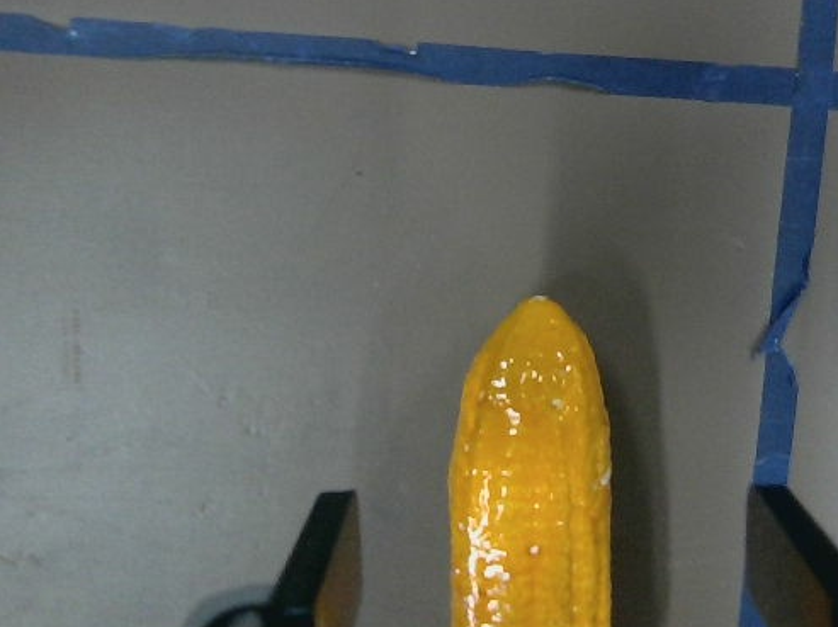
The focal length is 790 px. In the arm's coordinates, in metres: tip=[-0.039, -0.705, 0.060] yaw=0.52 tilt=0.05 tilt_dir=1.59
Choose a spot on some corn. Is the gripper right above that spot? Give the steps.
Corn: at (531, 468)
Going straight down, the gripper lands at: (541, 480)
Offset right in the image ≈ -0.002 m
Offset up in the image ≈ 0.004 m
Image right, in the arm's axes = (cos(yaw), sin(yaw)) = (cos(0.52), sin(0.52)) = (0.868, 0.497)
Image up, in the arm's axes = (-sin(yaw), cos(yaw)) = (-0.497, 0.868)
Move = offset right × image right + offset up × image up = -0.002 × (0.868, 0.497) + 0.004 × (-0.497, 0.868) = (-0.004, 0.002) m
Target = tip + move = (-0.039, -0.705) + (-0.004, 0.002) = (-0.043, -0.703) m
Length of the move = √((-0.004)² + 0.002²) = 0.004 m
Lined up (within 0.02 m)? 0.004 < 0.02, so yes
